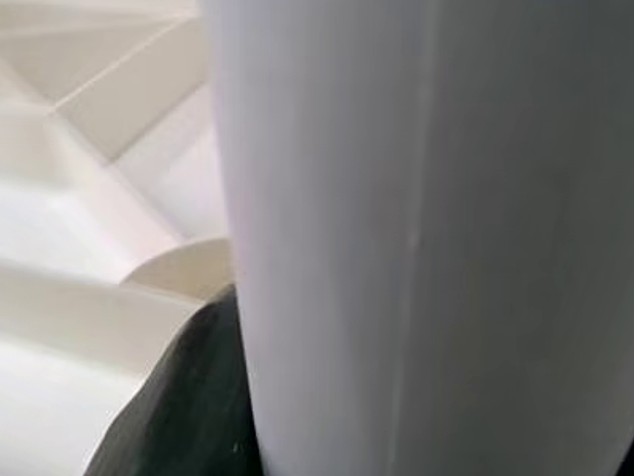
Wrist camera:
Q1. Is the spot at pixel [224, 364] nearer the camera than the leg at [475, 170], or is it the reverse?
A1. the leg at [475, 170]

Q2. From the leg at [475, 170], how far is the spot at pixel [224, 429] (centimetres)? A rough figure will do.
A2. around 3 cm

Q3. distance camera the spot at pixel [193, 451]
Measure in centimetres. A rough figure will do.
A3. around 6 cm

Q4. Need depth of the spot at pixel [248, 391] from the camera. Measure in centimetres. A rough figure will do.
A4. around 6 cm

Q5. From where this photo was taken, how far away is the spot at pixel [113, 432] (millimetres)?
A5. around 64 mm

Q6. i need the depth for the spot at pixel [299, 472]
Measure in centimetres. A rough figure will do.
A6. around 6 cm

